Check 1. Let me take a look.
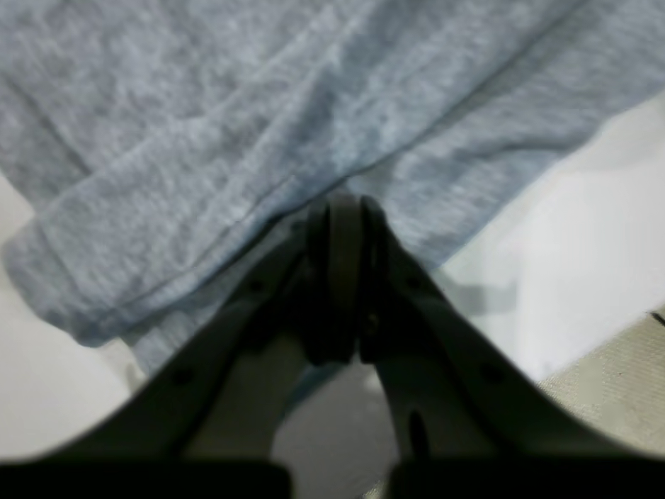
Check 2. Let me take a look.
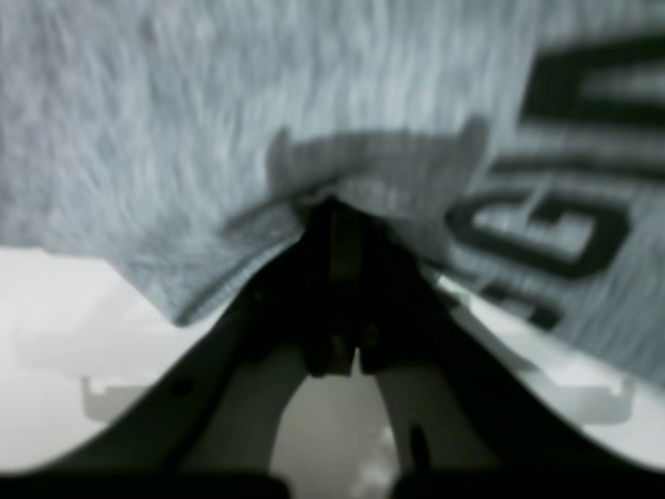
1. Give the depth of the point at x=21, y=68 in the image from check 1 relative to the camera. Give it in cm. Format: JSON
{"result_cm": 14.4}
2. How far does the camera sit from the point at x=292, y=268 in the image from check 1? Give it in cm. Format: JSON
{"result_cm": 9.8}
